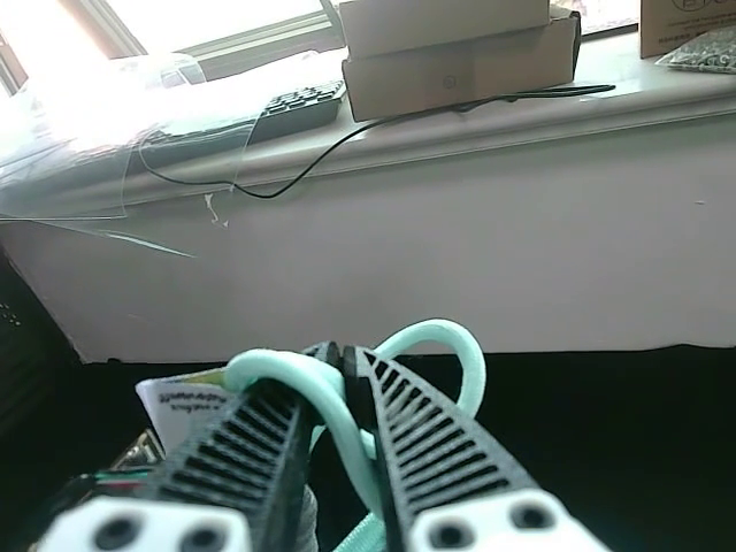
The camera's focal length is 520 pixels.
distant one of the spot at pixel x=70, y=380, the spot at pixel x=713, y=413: the spot at pixel x=70, y=380
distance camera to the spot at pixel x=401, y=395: 0.11 metres
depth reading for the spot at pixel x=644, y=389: 0.48 metres
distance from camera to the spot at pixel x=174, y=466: 0.09 metres
